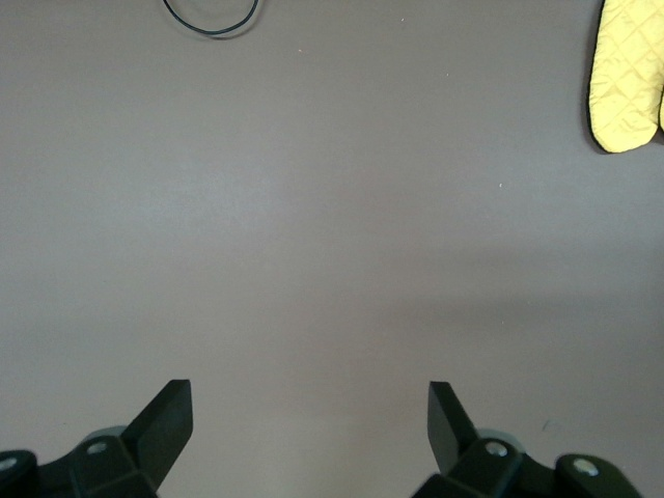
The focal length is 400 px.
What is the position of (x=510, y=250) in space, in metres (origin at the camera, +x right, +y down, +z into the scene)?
(0.264, -0.004, 0.602)

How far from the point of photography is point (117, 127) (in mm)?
604

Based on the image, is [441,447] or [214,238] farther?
[214,238]

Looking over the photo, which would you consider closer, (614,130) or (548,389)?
(614,130)

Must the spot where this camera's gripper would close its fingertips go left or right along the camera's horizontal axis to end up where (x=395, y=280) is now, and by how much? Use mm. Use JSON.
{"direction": "right", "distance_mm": 102}

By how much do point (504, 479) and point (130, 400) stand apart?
0.68 metres

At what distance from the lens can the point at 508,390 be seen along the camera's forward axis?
61.8cm

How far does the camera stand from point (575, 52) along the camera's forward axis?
1.897 feet

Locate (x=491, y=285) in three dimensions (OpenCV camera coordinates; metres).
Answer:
(0.236, 0.049, 0.606)

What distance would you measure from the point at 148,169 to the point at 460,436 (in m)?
0.61

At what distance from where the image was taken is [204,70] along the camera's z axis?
59.4cm

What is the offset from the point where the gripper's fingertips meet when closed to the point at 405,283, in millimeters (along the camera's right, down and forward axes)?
(116, -16, 445)

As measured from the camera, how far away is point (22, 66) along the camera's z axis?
601 mm

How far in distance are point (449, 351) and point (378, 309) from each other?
128 millimetres

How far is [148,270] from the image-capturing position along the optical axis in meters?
0.62

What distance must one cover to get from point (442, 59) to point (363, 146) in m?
0.17

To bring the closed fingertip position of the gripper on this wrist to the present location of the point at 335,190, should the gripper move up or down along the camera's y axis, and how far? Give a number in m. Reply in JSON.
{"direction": "up", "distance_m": 0.156}

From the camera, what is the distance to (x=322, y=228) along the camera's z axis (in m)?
0.61

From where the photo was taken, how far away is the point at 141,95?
599 millimetres

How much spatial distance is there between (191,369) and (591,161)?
2.247 ft

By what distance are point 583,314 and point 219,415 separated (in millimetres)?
585

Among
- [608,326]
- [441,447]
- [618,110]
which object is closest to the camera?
[441,447]

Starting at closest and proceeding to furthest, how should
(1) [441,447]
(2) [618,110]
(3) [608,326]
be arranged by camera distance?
(1) [441,447] < (2) [618,110] < (3) [608,326]

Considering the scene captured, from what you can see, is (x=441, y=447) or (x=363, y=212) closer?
(x=441, y=447)

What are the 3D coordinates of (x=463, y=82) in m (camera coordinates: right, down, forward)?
(0.187, -0.251, 0.586)

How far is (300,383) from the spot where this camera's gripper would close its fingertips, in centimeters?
48.4

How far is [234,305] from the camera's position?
61.9cm
